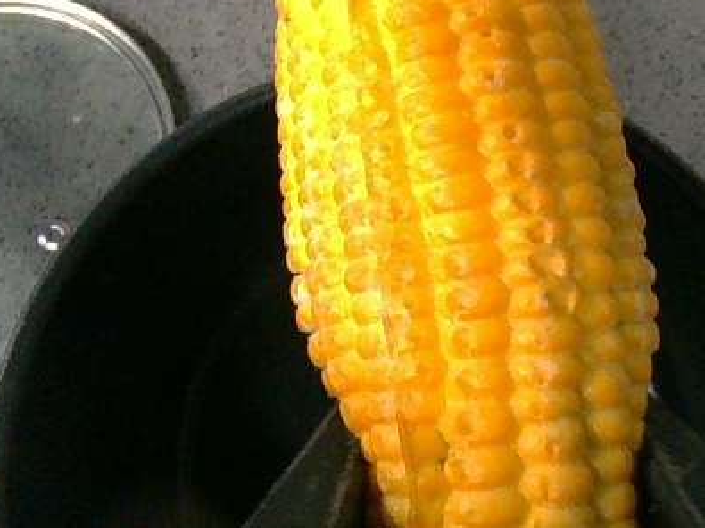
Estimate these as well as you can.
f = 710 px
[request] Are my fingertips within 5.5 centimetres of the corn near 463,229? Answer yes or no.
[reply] Yes
